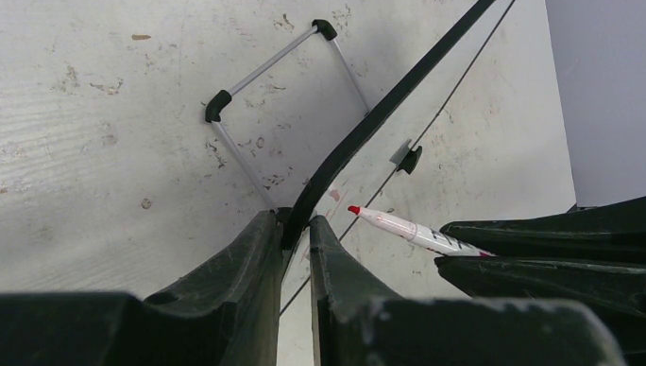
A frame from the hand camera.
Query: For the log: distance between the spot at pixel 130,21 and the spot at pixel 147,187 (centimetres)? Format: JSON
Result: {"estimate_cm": 10.9}
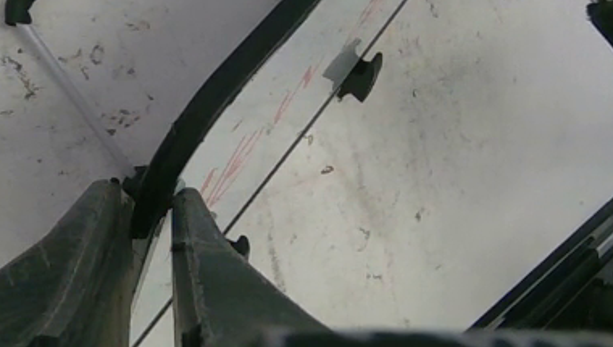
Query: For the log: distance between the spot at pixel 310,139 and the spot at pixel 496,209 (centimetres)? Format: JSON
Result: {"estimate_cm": 21.5}
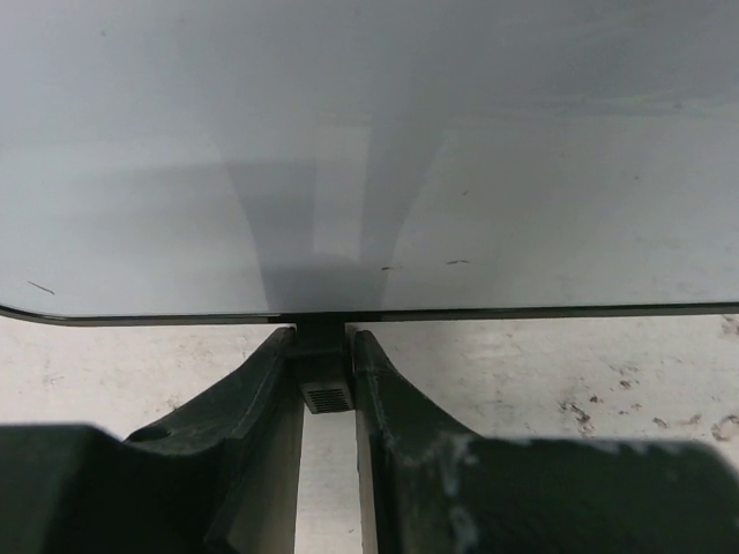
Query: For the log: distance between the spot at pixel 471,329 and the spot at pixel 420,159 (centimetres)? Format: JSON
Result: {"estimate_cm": 8.1}
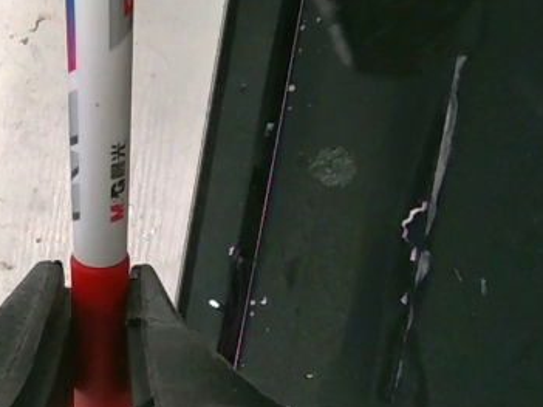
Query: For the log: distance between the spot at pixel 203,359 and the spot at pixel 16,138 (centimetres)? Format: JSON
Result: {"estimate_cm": 21.1}
